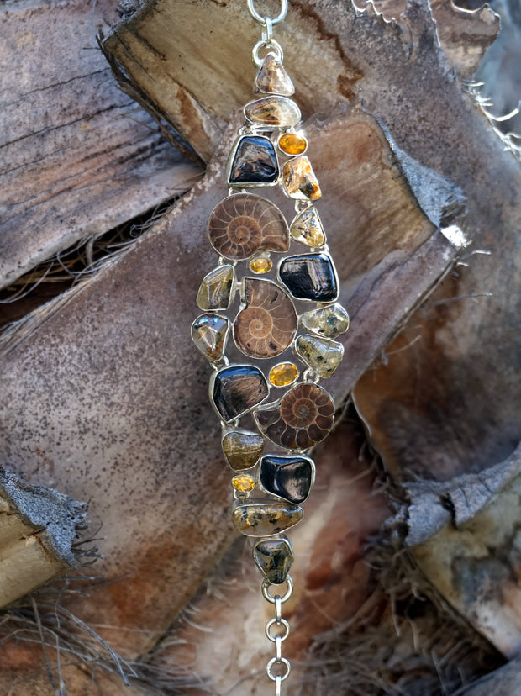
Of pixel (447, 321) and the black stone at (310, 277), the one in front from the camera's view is the black stone at (310, 277).
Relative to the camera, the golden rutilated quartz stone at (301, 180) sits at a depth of 0.32 m.
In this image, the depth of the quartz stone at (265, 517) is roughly 0.33 m.
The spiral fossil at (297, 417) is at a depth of 0.33 m.
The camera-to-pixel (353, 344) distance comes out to 0.34 m.
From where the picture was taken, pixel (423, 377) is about 0.38 m away.
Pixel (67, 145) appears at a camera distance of 0.35 m.
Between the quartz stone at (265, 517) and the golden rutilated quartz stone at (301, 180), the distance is 0.10 m.
